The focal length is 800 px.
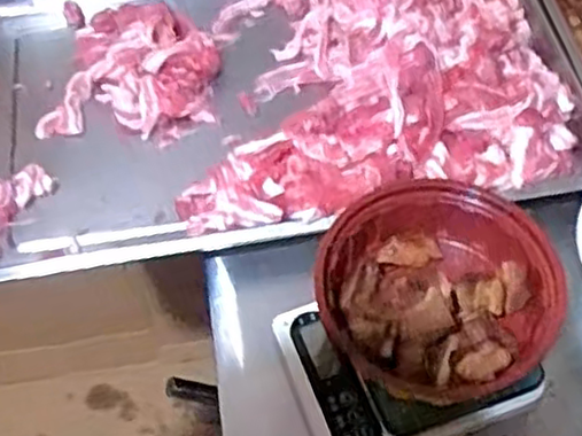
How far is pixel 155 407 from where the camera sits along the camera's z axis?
4.814ft

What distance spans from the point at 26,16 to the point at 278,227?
0.43m

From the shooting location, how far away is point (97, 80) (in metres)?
0.79

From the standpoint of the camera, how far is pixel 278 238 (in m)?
0.66

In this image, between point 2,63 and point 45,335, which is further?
point 45,335

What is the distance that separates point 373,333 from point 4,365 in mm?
1085

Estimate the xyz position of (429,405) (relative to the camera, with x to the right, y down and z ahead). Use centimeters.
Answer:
(9.8, 13.3, 56.5)

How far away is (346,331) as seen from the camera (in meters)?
0.58

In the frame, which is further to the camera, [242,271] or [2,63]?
[2,63]

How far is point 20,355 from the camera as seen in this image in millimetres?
1473

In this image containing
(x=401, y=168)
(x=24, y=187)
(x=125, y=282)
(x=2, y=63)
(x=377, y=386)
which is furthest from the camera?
(x=125, y=282)

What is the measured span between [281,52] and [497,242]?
325 mm

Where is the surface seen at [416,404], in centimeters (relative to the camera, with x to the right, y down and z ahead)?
(8.8, 13.2, 56.6)

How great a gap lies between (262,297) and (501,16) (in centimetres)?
35.5

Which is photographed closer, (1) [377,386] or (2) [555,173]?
(1) [377,386]

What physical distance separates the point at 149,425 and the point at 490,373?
1.03 meters

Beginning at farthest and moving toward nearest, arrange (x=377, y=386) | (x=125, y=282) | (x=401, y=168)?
(x=125, y=282) → (x=401, y=168) → (x=377, y=386)

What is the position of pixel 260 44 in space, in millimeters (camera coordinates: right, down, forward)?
(-33, -188, 864)

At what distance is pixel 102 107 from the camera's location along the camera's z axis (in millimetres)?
786

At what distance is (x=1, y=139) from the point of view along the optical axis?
80.2 cm

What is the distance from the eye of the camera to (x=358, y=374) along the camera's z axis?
0.57 metres

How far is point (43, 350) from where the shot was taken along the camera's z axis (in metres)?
1.47

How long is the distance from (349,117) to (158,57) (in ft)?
0.72
